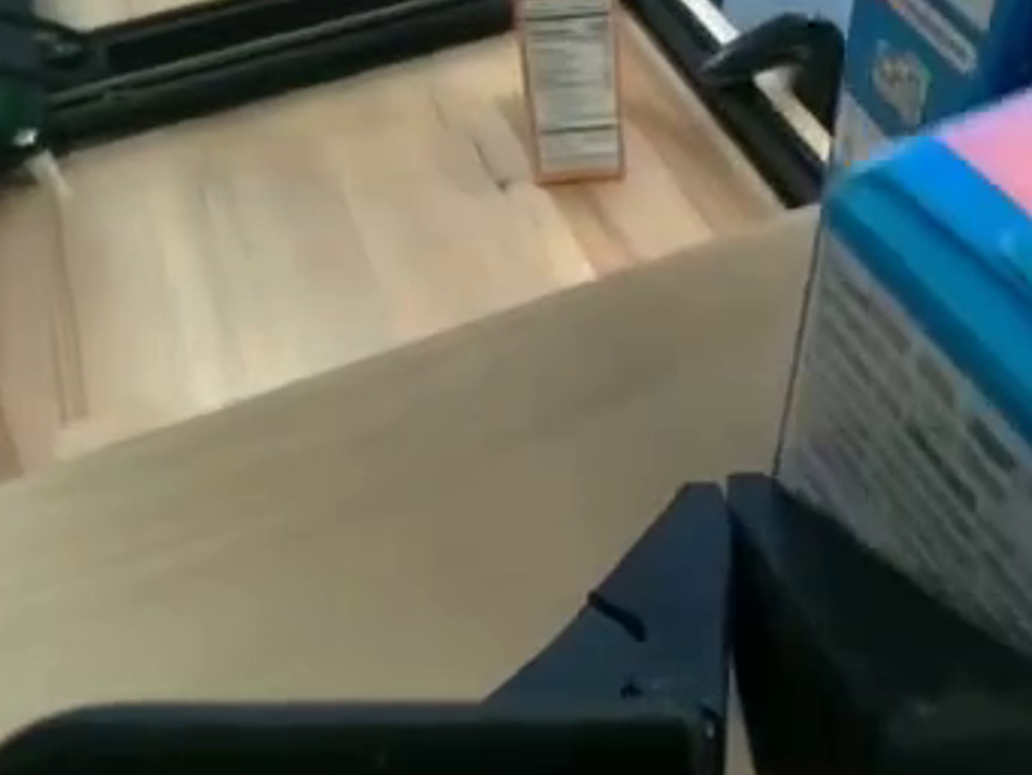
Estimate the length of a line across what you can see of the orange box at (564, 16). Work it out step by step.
Physical size ≈ 4.2 cm
Endpoints: (516, 17), (619, 16)
Size in pixels = √((619 - 516)² + (17 - 16)²) = 103 px
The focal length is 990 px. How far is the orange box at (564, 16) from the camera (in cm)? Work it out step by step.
Distance = focal length · physical size / size in pixels = 990 · 4.2 / 103 = 40.4 cm
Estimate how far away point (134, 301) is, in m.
0.422
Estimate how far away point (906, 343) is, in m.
0.074
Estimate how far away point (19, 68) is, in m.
0.476
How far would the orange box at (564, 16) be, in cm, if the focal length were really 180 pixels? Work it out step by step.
Distance = focal length · physical size / size in pixels = 180 · 4.2 / 103 = 7.3 cm
